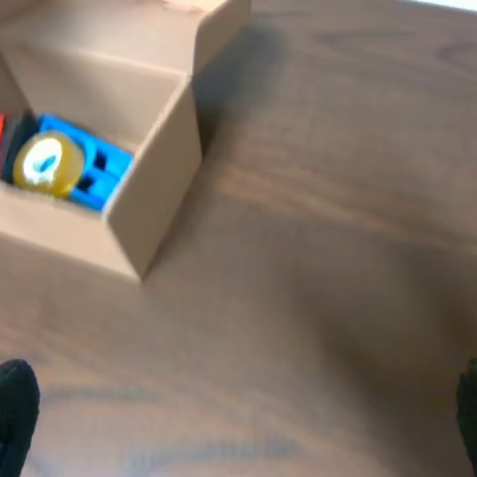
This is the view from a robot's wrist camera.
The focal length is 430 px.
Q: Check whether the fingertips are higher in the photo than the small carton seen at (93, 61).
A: no
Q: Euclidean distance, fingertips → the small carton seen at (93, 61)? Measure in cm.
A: 32.8 cm
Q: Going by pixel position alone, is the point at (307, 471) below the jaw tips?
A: yes
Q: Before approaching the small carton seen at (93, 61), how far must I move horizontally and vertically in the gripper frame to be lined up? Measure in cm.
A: left: 12.3 cm, up: 5.6 cm
